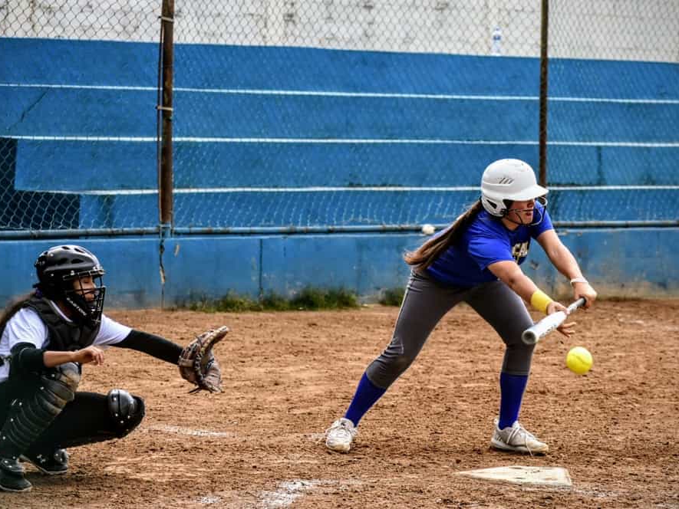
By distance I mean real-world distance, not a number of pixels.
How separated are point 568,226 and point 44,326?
14.7 m

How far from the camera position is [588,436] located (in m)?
11.8

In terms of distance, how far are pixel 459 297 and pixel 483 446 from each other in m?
0.87

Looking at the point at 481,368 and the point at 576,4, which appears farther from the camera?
the point at 576,4

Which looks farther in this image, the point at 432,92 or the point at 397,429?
the point at 432,92

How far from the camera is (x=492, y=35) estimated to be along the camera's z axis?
94.0 ft

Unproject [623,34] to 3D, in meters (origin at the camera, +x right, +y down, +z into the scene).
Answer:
(4.04, -3.13, 30.41)

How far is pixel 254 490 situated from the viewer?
926 cm

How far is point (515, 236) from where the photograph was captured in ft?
35.2

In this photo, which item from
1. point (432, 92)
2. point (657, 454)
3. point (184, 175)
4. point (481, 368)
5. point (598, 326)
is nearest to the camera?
point (657, 454)

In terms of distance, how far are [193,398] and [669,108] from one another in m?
17.4

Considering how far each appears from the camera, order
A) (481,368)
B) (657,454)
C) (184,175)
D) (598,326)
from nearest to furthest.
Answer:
(657,454), (481,368), (598,326), (184,175)

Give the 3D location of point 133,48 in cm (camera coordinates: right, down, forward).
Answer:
(-239, -240, 2486)

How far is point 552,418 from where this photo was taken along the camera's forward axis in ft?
41.7

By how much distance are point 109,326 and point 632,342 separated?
9.19 m

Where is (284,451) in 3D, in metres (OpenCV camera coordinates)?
(-0.28, 1.00, 10.88)

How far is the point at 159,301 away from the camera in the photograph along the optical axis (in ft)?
64.6

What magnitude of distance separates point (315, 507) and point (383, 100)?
1790cm

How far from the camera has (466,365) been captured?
15915 millimetres

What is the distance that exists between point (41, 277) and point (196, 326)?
9.23 metres

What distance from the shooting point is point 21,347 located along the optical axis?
28.3 ft

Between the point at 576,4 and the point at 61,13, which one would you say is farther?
the point at 576,4

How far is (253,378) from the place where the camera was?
14773mm
